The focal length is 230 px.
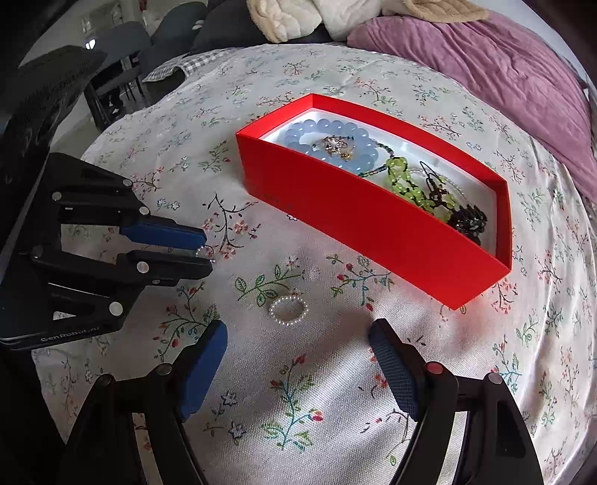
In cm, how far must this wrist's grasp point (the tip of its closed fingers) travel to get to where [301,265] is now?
3.7

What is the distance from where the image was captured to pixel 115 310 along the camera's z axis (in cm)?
7.7

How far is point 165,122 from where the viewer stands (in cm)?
26.7

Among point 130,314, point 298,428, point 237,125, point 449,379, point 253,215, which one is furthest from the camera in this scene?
point 237,125

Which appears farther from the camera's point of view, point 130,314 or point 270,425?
point 130,314

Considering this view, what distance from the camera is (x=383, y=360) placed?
9.5 centimetres

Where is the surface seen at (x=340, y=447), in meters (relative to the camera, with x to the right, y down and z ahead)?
(0.021, 0.095, 0.089)

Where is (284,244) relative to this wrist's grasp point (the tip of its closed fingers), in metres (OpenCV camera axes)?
(-0.010, -0.049, 0.020)

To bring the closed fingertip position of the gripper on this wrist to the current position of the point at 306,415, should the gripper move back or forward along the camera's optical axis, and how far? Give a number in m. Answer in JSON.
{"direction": "back", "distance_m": 0.033}

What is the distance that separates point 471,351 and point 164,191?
0.268m

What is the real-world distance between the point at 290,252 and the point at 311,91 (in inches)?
10.14

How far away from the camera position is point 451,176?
133 mm

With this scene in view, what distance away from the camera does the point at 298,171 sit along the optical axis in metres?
0.123

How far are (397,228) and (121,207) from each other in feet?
0.518

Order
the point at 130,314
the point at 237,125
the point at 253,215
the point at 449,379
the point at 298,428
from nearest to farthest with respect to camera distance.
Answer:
1. the point at 449,379
2. the point at 298,428
3. the point at 130,314
4. the point at 253,215
5. the point at 237,125

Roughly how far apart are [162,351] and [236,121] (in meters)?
0.251

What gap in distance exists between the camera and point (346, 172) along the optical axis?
0.343 feet

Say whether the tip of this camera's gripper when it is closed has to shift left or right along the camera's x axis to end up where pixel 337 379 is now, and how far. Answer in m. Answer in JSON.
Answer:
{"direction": "right", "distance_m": 0.019}

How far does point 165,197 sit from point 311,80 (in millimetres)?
290

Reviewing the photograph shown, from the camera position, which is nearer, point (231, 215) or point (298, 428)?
point (298, 428)

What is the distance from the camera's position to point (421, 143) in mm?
141

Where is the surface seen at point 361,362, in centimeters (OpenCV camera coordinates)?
(3.3, 5.2, 10.9)

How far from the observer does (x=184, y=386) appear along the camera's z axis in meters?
0.064

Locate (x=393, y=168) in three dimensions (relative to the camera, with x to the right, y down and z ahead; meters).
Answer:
(0.056, -0.056, 0.121)

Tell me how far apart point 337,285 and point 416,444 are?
9.8 cm

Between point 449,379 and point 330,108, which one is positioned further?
point 330,108

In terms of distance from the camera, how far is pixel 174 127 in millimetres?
246
